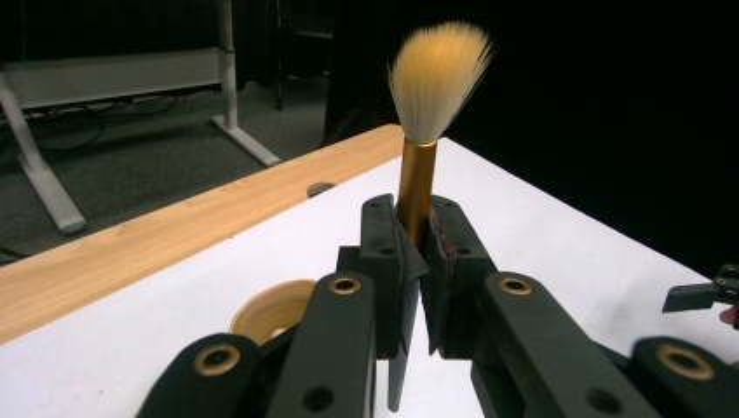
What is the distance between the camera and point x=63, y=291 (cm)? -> 31.6 centimeters
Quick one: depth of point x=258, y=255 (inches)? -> 14.5 inches
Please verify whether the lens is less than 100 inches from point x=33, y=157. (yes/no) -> yes
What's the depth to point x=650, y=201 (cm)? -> 71.8 centimeters
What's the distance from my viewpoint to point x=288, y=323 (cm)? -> 26.9 centimeters
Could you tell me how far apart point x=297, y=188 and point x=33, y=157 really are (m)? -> 1.314 meters
